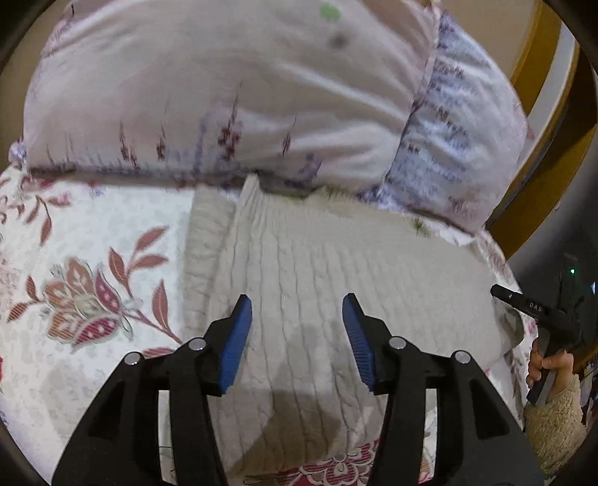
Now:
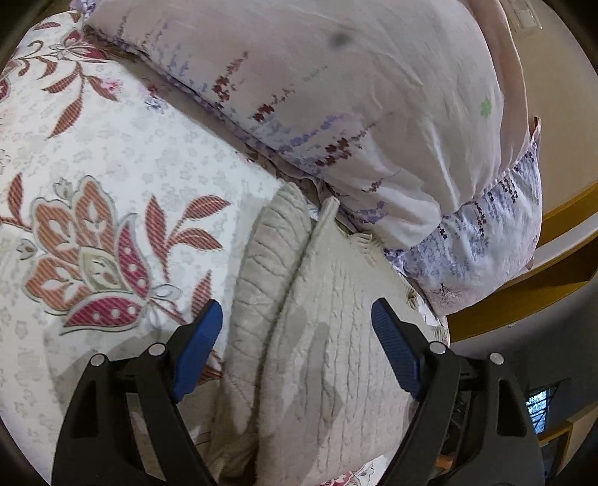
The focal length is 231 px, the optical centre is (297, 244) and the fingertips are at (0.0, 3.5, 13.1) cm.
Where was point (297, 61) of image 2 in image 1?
[152, 104]
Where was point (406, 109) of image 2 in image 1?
[249, 70]
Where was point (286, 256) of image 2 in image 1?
[209, 241]
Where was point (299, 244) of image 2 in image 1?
[222, 226]
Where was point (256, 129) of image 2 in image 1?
[168, 165]
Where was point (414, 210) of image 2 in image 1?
[346, 142]
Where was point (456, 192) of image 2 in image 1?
[383, 101]
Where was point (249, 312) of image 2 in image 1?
[190, 295]
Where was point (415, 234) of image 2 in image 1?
[371, 163]
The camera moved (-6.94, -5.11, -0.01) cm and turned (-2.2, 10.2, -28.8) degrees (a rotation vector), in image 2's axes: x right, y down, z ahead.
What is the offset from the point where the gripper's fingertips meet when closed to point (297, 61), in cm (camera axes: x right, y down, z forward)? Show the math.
Match in image 1: (152, 104)
Lens distortion: too large to triangulate
Depth by eye ~ 11.2 cm
Right of the camera ~ 0.0 cm
Down from the camera ~ -11.6 cm
From the fingertips = (right, down, depth) - fingertips = (0.0, -11.6, 11.2) - (0.0, 3.5, 13.1) = (0.0, -15.1, -1.9) cm
If I closed now, would that point be between the fingertips? no
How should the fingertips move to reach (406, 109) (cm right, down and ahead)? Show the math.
Match in image 1: (249, 70)
Lens distortion: too large to triangulate
Depth by eye ~ 13.6 cm
Right of the camera ~ 8.1 cm
Down from the camera ~ -10.0 cm
From the fingertips = (right, down, depth) - fingertips = (8.1, -10.0, 13.6) - (0.0, 3.5, 13.1) = (8.1, -13.5, 0.5) cm
If I closed now, would that point be between the fingertips? no
